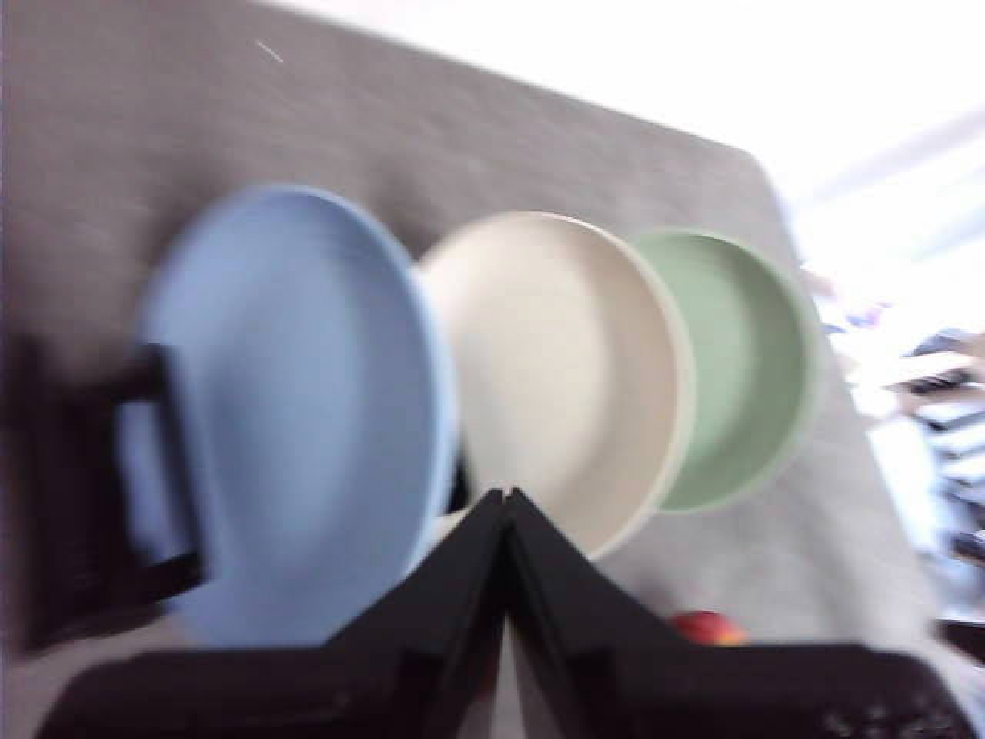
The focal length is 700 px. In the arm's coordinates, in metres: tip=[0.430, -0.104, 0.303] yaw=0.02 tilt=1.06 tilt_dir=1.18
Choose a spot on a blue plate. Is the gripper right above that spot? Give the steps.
Blue plate: at (294, 407)
Going straight down, the gripper lands at: (142, 715)
Offset right in the image ~ 0.011 m
Offset up in the image ~ 0.115 m
Image right, in the arm's axes = (cos(yaw), sin(yaw)) = (cos(0.02), sin(0.02)) = (1.000, 0.020)
Image up, in the arm's axes = (-sin(yaw), cos(yaw)) = (-0.020, 1.000)
Move = offset right * image right + offset up * image up = 0.011 * (1.000, 0.020) + 0.115 * (-0.020, 1.000) = (0.009, 0.115) m
Goal = tip + move = (0.430, -0.104) + (0.009, 0.115) = (0.439, 0.011) m
Length of the move = sqrt(0.009**2 + 0.115**2) = 0.115 m
Lined up (within 0.02 m)? 0.115 >= 0.02, so no
